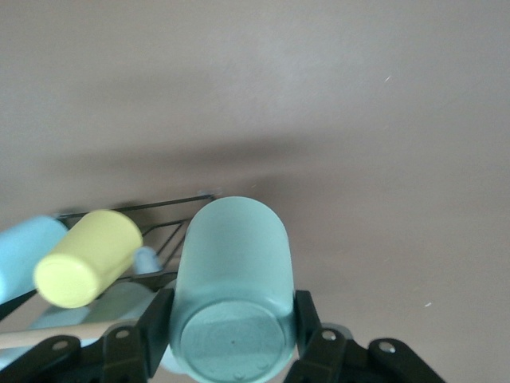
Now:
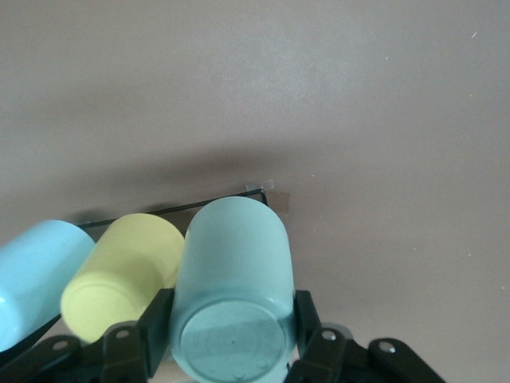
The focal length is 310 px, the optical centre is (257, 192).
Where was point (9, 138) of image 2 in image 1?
[8, 144]
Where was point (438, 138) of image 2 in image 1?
[360, 157]
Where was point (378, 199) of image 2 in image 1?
[310, 206]
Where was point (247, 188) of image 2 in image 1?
[198, 193]
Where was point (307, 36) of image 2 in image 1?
[250, 71]
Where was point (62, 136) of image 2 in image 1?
[51, 144]
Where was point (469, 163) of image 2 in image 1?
[387, 179]
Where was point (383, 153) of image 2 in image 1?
[314, 168]
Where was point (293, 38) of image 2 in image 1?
[238, 72]
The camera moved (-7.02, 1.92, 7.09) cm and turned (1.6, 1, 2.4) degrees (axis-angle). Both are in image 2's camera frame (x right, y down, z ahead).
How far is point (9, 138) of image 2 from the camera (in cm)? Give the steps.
Same point in image 1: (8, 144)
Lens distortion: small
Corrected for the turn = (8, 144) rotated by (-1.6, -1, -2.4) degrees = (-2, 163)
Disparity in y = 163 − 138 = 25 px
Pixels from centre = 163 − 192 = -29 px
Depth = (focal length × move down − pixels from centre × move ahead) ÷ disparity = (310 × 1.92 − (-29) × 7.09) ÷ 25 = (595.2 − (-205.61)) ÷ 25 = 800.81 ÷ 25 = 32.0 cm
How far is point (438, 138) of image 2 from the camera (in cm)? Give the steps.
Same point in image 1: (360, 157)
Lens distortion: small
Corrected for the turn = (360, 157) rotated by (-1.6, -1, -2.4) degrees = (352, 162)
Disparity in x = 352 − 438 = -86 px
Pixels from centre = 352 − 257 = 95 px
Depth = (focal length × move right − pixels from centre × move ahead) ÷ disparity = (310 × (-7.02) − 95 × 7.09) ÷ (-86) = (-2176.2 − 673.55) ÷ (-86) = -2849.75 ÷ (-86) = 33.1 cm
